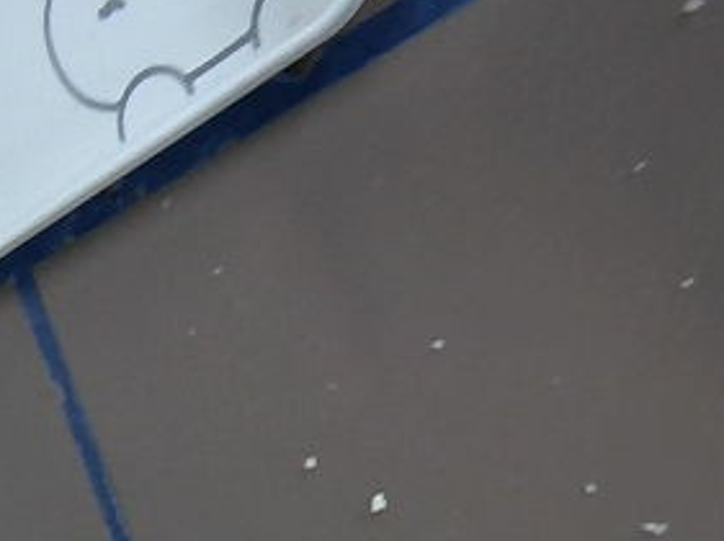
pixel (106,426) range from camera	15 in
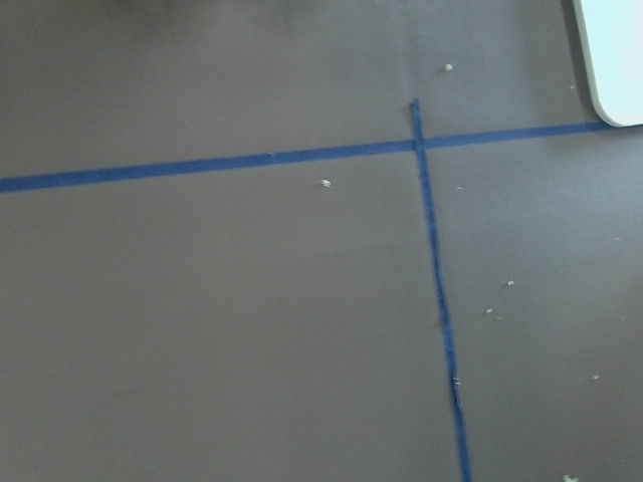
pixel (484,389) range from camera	17 in
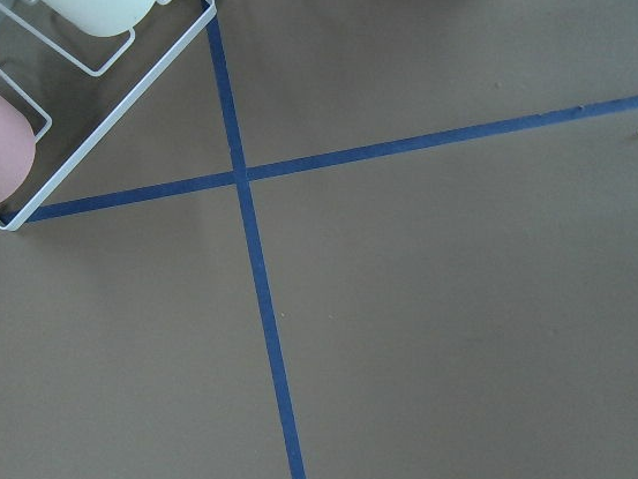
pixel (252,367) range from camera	16 in
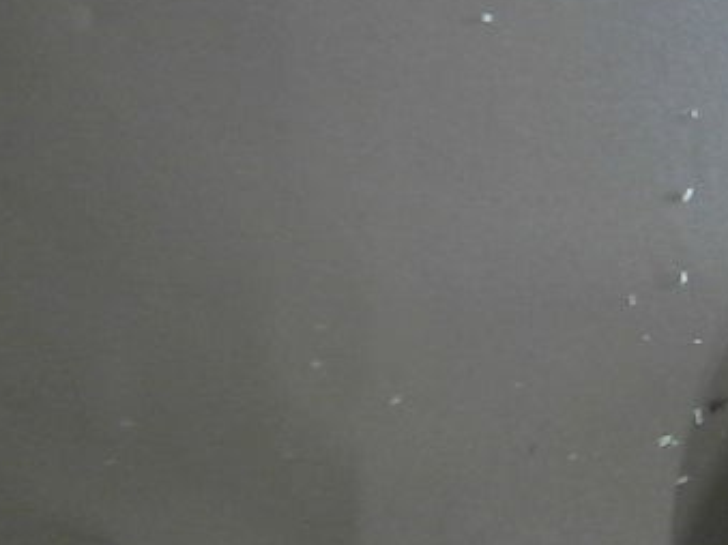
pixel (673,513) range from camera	9 in
